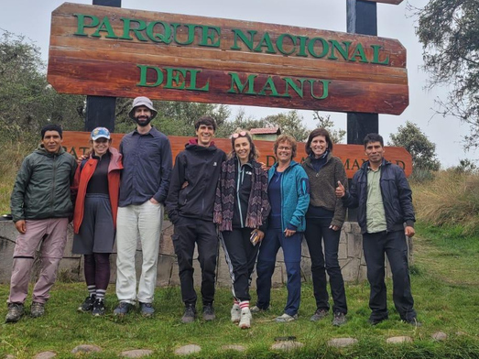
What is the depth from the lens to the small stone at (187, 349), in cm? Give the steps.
Opposite edges: (173, 353), (201, 347)
Real span across the line of sight ≈ 18.7 cm
Span in pixels = √((201 − 173)² + (353 − 347)²) = 29 px
Focal length ≈ 550 px
Distance = focal length × real span ÷ span in pixels = 550 × 18.7 ÷ 29 = 354.7 cm
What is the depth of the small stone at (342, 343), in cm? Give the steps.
Opposite edges: (327, 343), (357, 341)
Real span across the line of sight ≈ 20.9 cm
Span in pixels = √((357 − 327)² + (343 − 341)²) = 30 px
Distance = focal length × real span ÷ span in pixels = 550 × 20.9 ÷ 30 = 383.2 cm
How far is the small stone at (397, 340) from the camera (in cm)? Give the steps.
Opposite edges: (385, 341), (412, 339)
Real span across the line of sight ≈ 19.1 cm
Span in pixels = √((412 − 385)² + (341 − 339)²) = 27 px
Distance = focal length × real span ÷ span in pixels = 550 × 19.1 ÷ 27 = 389.1 cm
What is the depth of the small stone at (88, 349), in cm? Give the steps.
Opposite edges: (71, 350), (101, 348)
Real span across the line of sight ≈ 20.1 cm
Span in pixels = √((101 − 71)² + (350 − 348)²) = 30 px
Distance = focal length × real span ÷ span in pixels = 550 × 20.1 ÷ 30 = 368.5 cm
